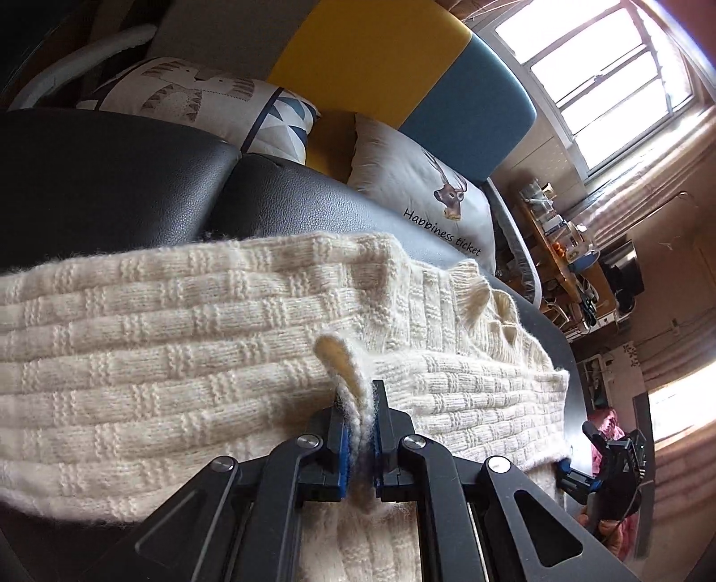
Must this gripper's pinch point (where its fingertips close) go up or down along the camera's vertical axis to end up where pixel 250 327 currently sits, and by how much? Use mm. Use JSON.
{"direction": "up", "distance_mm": 28}

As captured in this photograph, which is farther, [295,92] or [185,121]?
[295,92]

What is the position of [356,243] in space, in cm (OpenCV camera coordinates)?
(-0.1, -4.7, 18.2)

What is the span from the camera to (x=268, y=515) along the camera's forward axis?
0.048m

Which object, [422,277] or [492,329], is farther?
[492,329]

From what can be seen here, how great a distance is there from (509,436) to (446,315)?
0.132m

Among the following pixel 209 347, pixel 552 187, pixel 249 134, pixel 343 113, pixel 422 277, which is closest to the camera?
pixel 209 347

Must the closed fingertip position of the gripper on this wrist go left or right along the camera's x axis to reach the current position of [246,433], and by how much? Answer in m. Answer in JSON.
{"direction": "left", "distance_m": 0.049}

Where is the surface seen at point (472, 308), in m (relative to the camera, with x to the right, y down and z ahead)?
(0.114, -0.005, 0.256)

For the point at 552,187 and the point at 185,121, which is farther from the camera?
the point at 552,187

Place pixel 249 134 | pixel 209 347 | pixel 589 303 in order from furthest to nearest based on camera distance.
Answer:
pixel 589 303
pixel 249 134
pixel 209 347

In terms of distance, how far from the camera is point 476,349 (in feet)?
0.784

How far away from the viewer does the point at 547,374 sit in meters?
0.320

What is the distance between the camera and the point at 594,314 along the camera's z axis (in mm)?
1375

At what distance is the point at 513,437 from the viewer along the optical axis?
21.4 cm

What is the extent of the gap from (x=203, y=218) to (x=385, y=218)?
174 millimetres

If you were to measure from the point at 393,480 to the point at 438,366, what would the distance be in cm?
12.7

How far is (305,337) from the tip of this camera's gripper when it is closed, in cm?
3.5

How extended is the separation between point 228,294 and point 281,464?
90 millimetres

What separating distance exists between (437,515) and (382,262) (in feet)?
0.529

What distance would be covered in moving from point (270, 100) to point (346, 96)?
0.821 ft

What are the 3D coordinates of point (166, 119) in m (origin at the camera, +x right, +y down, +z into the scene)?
(-0.308, -0.312, 0.278)

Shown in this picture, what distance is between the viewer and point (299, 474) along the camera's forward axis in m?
0.066

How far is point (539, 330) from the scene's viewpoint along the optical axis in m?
0.445

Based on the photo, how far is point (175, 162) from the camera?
0.497ft

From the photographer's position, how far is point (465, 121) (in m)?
0.624

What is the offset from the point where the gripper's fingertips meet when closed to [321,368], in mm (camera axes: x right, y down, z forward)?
(-17, -8, 0)
